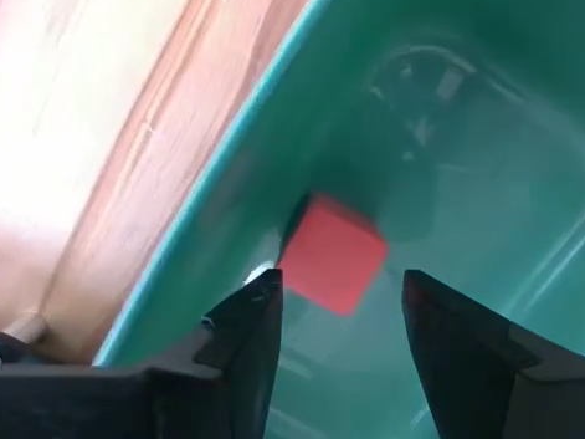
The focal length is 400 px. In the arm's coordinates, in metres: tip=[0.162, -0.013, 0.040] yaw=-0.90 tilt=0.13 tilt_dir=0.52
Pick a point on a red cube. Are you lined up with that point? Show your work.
Red cube: at (337, 249)
Going straight down, the gripper lands at: (342, 261)
Error right in the picture ≈ -0.001 m
Error up in the picture ≈ 0.005 m
Picture right, in the arm's axes = (cos(yaw), sin(yaw)) = (cos(-0.90), sin(-0.90)) = (0.622, -0.783)
Picture up, in the arm's axes = (-sin(yaw), cos(yaw)) = (0.783, 0.622)
Move = error right × picture right + error up × picture up = -0.001 × (0.622, -0.783) + 0.005 × (0.783, 0.622) = (0.003, 0.004) m
Target = tip + move = (0.162, -0.013) + (0.003, 0.004) = (0.165, -0.009) m
Distance to move = √(0.003² + 0.004²) = 0.005 m
Lined up (within 0.02 m)? 0.005 < 0.02, so yes
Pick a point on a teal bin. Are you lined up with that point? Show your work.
Teal bin: at (488, 115)
Going straight down, the gripper lands at: (342, 261)
Error right in the picture ≈ 0.058 m
Error up in the picture ≈ 0.049 m
Picture right, in the arm's axes = (cos(yaw), sin(yaw)) = (cos(-0.90), sin(-0.90)) = (0.622, -0.783)
Picture up, in the arm's axes = (-sin(yaw), cos(yaw)) = (0.783, 0.622)
Move = error right × picture right + error up × picture up = 0.058 × (0.622, -0.783) + 0.049 × (0.783, 0.622) = (0.074, -0.015) m
Target = tip + move = (0.162, -0.013) + (0.074, -0.015) = (0.236, -0.028) m
Distance to move = √(0.074² + (-0.015)²) = 0.076 m
Lined up (within 0.02 m)? 0.076 ≥ 0.02, so no
